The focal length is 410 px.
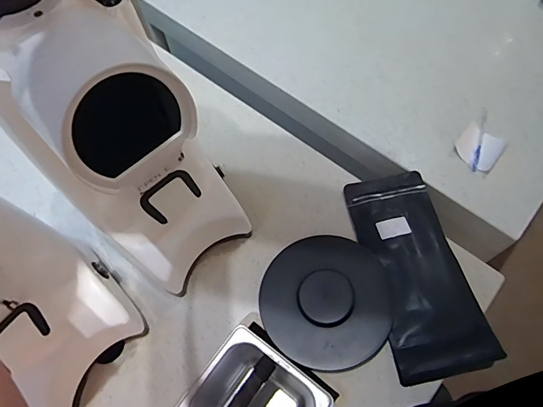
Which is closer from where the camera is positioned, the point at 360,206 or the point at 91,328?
the point at 91,328

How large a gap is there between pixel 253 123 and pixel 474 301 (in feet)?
1.532

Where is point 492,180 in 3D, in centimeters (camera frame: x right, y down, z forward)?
(37.1, -3.8, 67.9)

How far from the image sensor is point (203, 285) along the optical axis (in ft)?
2.095

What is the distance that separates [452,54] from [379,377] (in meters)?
0.623

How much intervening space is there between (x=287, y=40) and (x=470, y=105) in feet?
1.234

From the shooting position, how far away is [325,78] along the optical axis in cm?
78.3

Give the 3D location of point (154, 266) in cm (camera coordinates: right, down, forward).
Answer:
(-16.9, 9.1, 58.6)

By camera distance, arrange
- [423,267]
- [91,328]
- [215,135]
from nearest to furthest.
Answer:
[91,328], [423,267], [215,135]

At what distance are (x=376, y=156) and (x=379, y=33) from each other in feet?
0.908

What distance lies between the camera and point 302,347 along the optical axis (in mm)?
580

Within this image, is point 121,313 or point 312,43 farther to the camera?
point 312,43

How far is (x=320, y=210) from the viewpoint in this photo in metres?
0.683

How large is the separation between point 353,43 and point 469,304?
531 mm

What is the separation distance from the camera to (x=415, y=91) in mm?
766

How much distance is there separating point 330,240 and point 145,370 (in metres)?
0.341

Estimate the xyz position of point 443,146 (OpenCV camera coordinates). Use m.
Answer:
(0.308, -0.103, 0.724)

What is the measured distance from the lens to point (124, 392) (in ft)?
1.902

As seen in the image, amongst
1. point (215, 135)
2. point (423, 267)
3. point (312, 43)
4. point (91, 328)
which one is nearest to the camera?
point (91, 328)

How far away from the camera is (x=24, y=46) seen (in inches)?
12.81

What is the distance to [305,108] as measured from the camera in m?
0.777

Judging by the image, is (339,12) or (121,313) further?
(339,12)

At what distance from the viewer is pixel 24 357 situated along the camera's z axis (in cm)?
51.1
